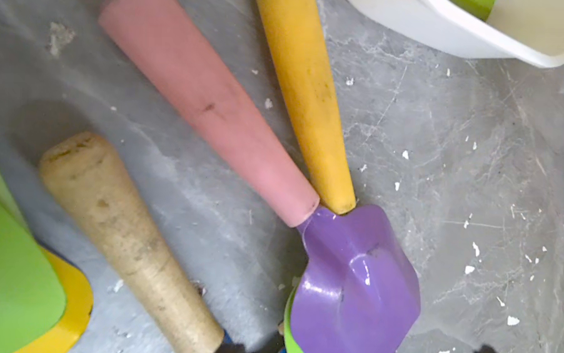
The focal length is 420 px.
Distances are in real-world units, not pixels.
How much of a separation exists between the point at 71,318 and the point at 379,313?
127mm

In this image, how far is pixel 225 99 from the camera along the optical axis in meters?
0.15

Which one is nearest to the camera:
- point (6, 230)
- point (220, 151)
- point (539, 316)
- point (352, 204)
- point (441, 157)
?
point (6, 230)

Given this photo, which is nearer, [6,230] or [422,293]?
[6,230]

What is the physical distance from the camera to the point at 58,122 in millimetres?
160

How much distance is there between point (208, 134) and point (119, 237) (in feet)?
0.14

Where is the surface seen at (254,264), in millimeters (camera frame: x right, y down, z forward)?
(-11, 37, 201)

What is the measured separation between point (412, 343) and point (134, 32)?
0.22m

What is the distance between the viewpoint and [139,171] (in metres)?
0.17

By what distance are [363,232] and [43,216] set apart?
12.2cm

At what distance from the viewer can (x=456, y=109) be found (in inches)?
10.05

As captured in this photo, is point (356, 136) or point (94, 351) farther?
point (356, 136)

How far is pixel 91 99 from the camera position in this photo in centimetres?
16.4

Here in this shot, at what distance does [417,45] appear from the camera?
0.23m

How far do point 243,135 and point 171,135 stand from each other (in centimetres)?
3.6

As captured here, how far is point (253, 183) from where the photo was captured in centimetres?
16.6

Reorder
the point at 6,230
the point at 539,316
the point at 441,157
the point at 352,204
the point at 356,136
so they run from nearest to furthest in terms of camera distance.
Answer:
the point at 6,230 < the point at 352,204 < the point at 356,136 < the point at 441,157 < the point at 539,316

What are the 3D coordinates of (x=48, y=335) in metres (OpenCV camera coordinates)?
(-0.074, 0.048, 0.156)

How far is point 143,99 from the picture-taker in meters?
0.17

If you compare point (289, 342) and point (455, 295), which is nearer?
point (289, 342)

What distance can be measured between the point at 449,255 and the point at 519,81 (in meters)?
0.14

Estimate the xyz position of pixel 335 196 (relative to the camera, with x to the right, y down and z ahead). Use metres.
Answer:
(0.025, 0.007, 0.183)

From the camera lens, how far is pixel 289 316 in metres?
0.18
